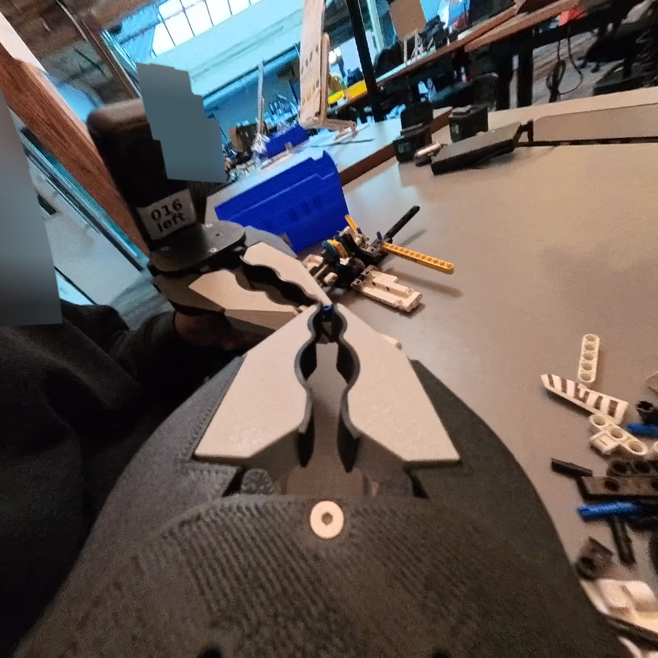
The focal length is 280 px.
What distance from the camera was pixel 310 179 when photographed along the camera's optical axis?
1.402 ft

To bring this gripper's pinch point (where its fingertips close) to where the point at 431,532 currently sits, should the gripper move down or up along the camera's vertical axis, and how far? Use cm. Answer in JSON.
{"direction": "down", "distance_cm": 5.0}

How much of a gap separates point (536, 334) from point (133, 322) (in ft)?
11.79

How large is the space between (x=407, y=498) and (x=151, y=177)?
22.1 cm

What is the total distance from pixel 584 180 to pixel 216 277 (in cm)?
41.2

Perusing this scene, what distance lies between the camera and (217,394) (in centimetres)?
8.0

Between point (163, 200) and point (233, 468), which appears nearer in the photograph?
point (233, 468)

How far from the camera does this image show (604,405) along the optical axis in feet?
0.49

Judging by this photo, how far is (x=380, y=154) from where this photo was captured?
718 mm

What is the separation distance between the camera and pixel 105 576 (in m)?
0.05

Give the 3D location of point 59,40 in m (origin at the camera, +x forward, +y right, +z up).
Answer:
(3.910, -3.822, 4.089)

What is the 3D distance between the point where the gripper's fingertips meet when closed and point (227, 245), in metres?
0.10

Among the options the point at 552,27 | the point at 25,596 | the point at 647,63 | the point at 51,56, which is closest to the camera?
the point at 25,596

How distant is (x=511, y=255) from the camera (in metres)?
0.28

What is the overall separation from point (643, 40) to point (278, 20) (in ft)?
19.08

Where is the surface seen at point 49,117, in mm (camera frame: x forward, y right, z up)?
(1259, -1273, 967)

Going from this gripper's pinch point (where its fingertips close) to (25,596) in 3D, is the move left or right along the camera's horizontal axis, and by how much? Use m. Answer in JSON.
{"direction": "left", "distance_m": 0.164}

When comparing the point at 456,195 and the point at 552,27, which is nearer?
the point at 456,195

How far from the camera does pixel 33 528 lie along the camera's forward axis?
6.54 inches

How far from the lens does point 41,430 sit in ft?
0.67

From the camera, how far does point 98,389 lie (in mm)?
256

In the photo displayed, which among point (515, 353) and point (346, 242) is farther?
point (346, 242)

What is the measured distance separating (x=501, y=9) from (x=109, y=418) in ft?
11.41

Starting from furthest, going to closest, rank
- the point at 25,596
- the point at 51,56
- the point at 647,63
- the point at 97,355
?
the point at 51,56, the point at 647,63, the point at 97,355, the point at 25,596

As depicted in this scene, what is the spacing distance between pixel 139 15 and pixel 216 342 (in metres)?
6.95

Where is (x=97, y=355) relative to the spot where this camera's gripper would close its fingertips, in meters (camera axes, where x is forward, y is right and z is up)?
(0.125, -0.233, -0.041)

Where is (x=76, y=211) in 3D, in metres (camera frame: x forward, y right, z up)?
(3.842, -3.512, 1.633)
